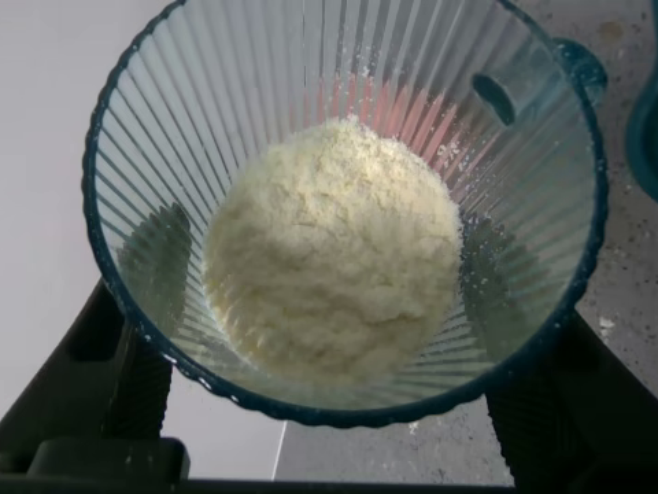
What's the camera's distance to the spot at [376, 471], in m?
~0.456 m

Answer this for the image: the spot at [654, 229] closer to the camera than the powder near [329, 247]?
no

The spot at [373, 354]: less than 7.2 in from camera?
yes

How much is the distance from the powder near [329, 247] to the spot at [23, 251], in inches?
~13.8 in

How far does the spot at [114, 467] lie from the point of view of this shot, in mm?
~60 mm

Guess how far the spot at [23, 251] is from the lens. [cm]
~35.0 cm

